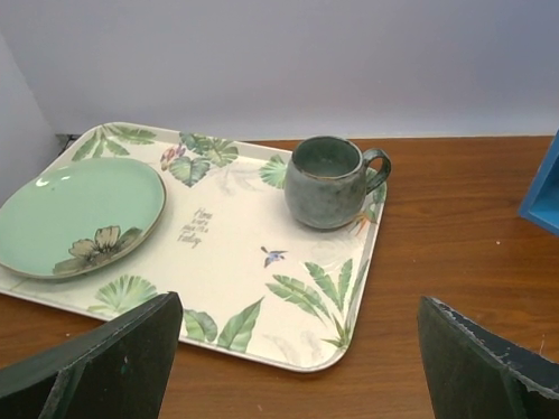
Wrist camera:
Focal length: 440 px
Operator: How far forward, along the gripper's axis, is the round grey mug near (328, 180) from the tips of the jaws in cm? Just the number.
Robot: 26.9
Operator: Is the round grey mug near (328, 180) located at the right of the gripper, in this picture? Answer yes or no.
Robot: yes
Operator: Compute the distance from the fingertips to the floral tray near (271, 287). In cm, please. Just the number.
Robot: 33.1
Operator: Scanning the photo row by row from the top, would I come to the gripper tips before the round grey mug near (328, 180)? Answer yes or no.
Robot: no
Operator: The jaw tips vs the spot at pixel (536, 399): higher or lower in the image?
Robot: higher
